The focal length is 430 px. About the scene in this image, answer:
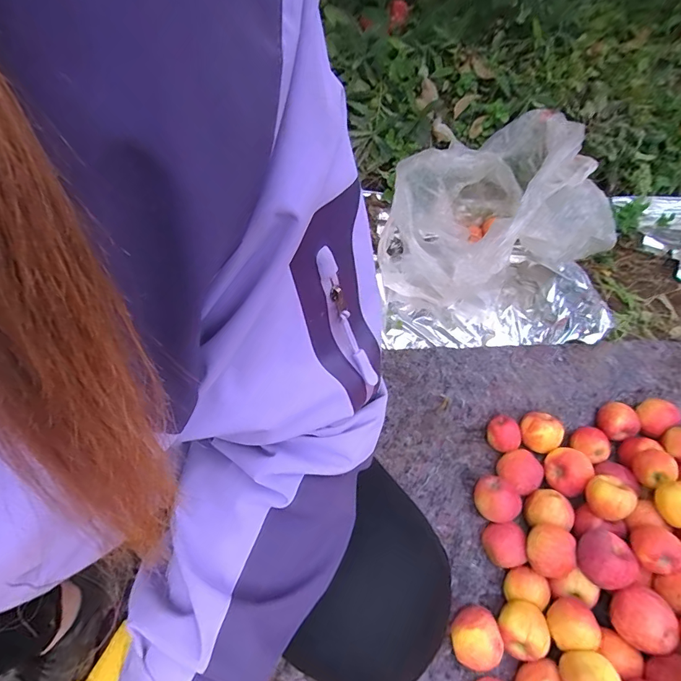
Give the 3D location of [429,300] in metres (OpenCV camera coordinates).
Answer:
(0.211, -0.094, 1.002)

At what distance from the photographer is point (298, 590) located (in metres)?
0.272

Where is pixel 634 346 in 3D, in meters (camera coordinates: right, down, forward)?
(0.650, 0.013, 0.940)

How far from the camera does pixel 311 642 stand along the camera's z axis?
322 millimetres

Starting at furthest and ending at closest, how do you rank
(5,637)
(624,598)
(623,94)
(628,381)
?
(623,94)
(628,381)
(624,598)
(5,637)

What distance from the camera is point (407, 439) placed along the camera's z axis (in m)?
0.857

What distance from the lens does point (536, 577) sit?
2.270 feet

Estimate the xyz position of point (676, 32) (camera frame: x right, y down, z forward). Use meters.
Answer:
(1.042, -0.954, 1.319)

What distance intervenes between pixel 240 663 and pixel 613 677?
608 millimetres

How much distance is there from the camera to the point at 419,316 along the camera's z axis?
40.05 inches

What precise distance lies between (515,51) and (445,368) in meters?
1.038

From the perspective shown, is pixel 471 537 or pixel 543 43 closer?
pixel 471 537

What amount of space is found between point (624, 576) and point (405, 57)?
1.327 metres

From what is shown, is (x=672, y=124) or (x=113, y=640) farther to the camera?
(x=672, y=124)

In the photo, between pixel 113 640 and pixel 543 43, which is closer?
pixel 113 640

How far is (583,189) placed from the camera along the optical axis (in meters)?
0.948

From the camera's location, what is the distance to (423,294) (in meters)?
1.011

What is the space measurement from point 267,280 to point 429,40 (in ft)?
4.584

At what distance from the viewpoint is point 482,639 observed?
2.080 feet

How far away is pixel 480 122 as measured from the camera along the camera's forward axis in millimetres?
1195

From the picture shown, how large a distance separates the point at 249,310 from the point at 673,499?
0.787 meters

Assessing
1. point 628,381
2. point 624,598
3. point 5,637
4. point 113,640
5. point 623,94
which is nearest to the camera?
point 5,637

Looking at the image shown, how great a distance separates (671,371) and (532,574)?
56.7cm
